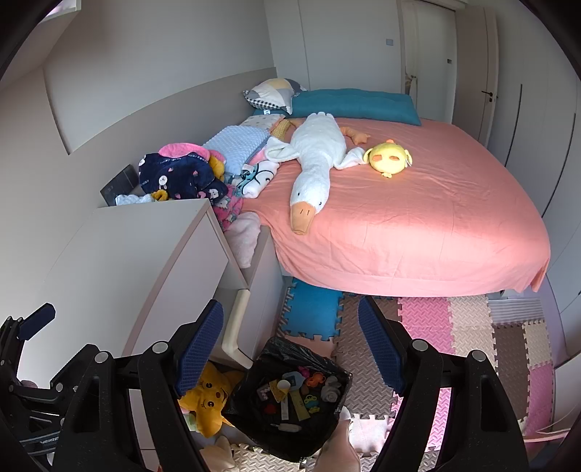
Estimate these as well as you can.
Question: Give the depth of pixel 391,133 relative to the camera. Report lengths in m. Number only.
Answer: 1.279

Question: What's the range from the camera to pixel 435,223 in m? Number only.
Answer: 0.704

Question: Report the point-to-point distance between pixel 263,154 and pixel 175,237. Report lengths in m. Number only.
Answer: 0.752

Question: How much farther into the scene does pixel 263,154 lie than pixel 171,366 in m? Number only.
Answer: 0.915

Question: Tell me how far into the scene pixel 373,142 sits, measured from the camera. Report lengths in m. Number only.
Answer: 1.149

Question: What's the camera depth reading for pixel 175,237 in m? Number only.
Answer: 0.354

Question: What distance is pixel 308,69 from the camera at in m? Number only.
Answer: 2.100

